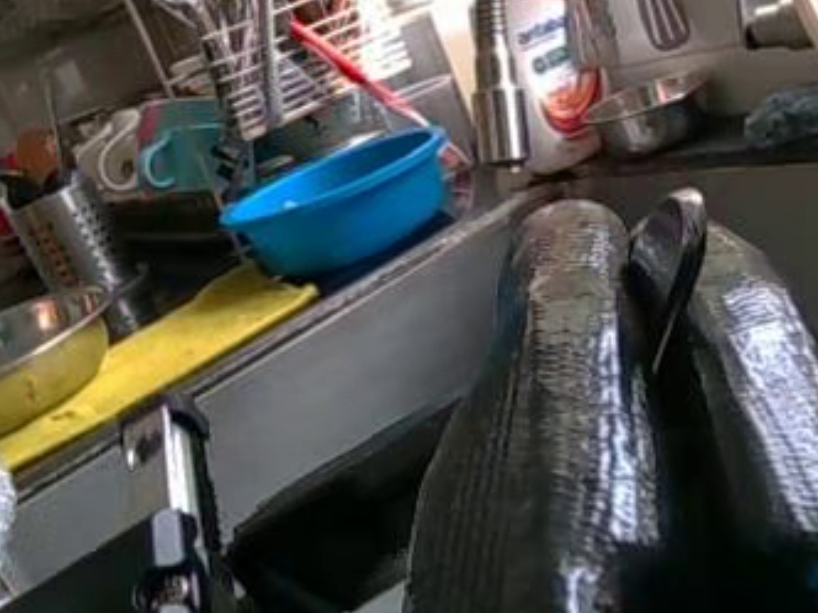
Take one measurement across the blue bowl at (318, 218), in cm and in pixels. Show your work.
True span ≈ 13.6 cm
Endpoints: (250, 246), (439, 170)
Span in pixels = √((439 - 250)² + (246 - 170)²) = 204 px
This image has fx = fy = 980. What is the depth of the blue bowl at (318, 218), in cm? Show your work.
Depth = focal length × true span / span in pixels = 980 × 13.6 / 204 = 65.3 cm
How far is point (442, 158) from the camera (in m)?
0.74
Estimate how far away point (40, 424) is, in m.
0.54
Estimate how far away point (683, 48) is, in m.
0.65
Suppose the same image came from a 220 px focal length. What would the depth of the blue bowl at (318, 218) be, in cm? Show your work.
Depth = focal length × true span / span in pixels = 220 × 13.6 / 204 = 14.7 cm
